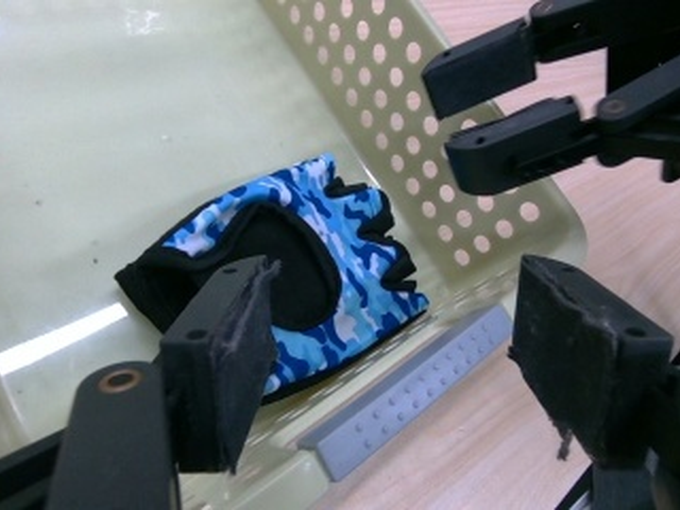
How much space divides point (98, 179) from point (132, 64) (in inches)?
2.68

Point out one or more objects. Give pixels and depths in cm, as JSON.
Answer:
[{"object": "glove", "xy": [307, 264], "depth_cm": 18.9}, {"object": "basket wall", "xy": [387, 96], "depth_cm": 23.1}]

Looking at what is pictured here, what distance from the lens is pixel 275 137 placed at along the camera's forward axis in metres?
0.245

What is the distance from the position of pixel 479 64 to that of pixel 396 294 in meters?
0.101

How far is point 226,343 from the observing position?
0.075 metres

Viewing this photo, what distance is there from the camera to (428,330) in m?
0.167

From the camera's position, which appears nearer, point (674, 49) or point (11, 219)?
point (674, 49)

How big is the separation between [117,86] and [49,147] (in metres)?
0.046

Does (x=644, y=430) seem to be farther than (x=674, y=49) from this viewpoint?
No

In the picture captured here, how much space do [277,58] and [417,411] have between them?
22.2 cm

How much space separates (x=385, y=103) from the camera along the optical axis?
0.233 meters

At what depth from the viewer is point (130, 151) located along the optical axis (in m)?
0.210

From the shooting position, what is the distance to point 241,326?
8.1 cm

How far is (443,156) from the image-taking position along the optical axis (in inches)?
8.62

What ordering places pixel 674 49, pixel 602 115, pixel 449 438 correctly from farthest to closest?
pixel 449 438, pixel 674 49, pixel 602 115

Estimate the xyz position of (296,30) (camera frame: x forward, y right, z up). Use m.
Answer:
(0.264, -0.025, 0.128)

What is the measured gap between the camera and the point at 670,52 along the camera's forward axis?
15.5cm

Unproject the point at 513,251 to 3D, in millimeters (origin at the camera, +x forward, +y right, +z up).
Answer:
(207, 79, 2)
